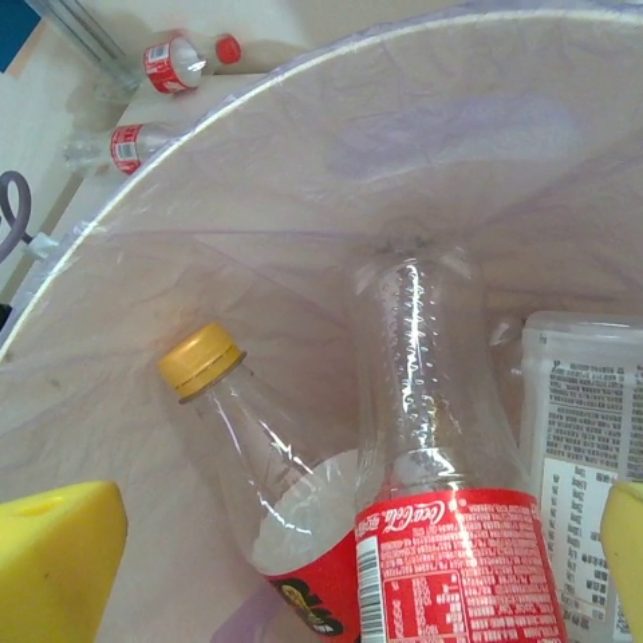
<question>Which way, left or right, should a helper shove the white-labelled bottle @ (620, 415), as seen by the camera, so the gap between it and the gripper grows?</question>
<answer>right</answer>
<question>Which piece, right or left, would the Coca-Cola bottle @ (453, 563) land in if the picture were sliced top to bottom at a point between the white-labelled bottle @ (620, 415) and the Coca-Cola bottle @ (453, 563)?</question>
<answer>left</answer>
<question>Turning the picture a quarter turn clockwise, is the yellow-capped bottle @ (252, 456) then above or below the Coca-Cola bottle @ (453, 563)?</question>
<answer>above</answer>
